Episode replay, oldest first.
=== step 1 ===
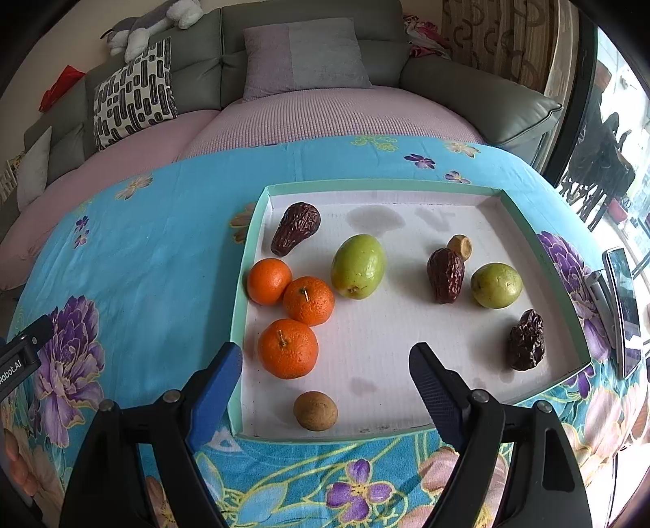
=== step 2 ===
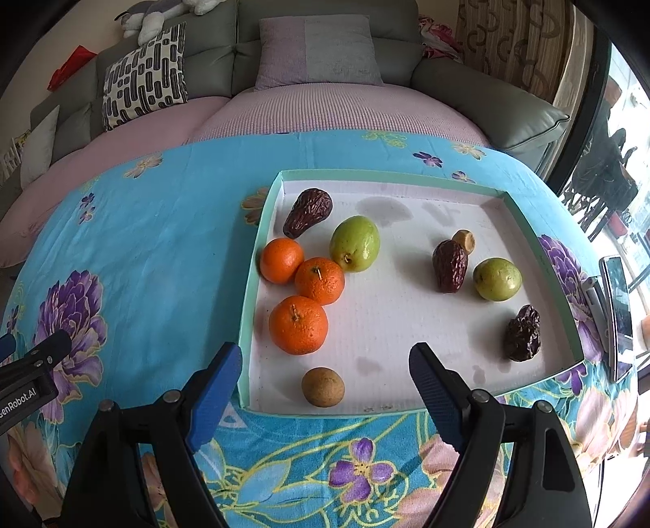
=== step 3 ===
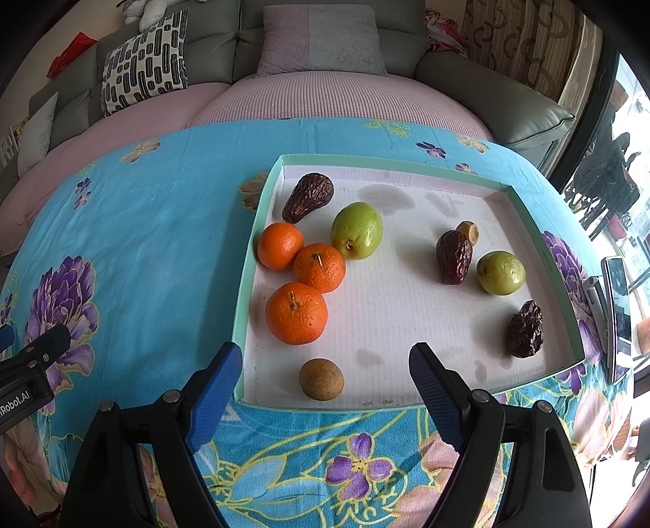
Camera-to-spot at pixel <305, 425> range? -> ~13.7 cm
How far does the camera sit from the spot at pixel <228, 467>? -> ~11.5 cm
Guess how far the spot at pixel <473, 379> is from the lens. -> ~15.2 cm
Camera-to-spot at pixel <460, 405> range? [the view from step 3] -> ~6.5 cm
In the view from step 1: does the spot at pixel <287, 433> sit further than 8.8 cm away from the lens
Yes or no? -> yes
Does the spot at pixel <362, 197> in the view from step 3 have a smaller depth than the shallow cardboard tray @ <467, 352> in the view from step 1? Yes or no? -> no
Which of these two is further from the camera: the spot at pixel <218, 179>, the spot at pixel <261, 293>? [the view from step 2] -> the spot at pixel <218, 179>
